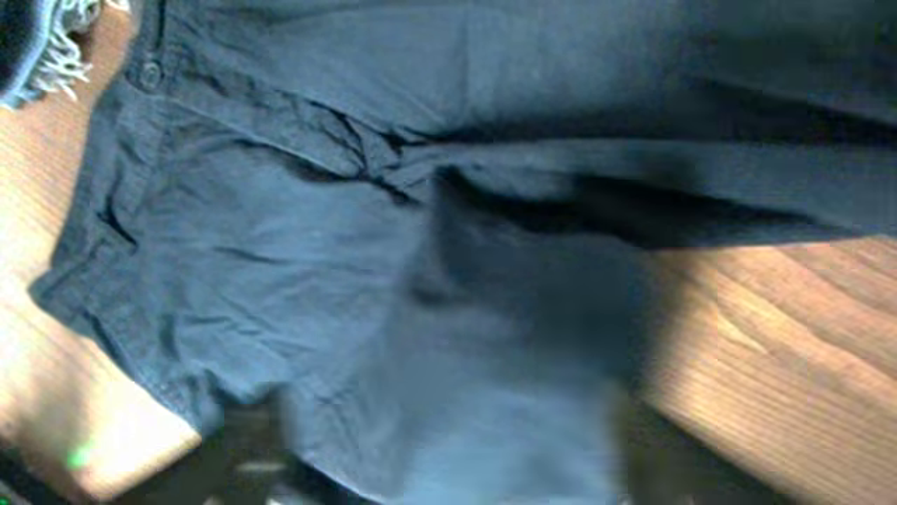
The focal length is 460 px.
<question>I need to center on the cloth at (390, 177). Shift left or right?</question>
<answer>It's left for the cloth at (390, 177).</answer>
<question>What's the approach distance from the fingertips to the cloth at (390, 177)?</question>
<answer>Around 20.1 cm forward.</answer>
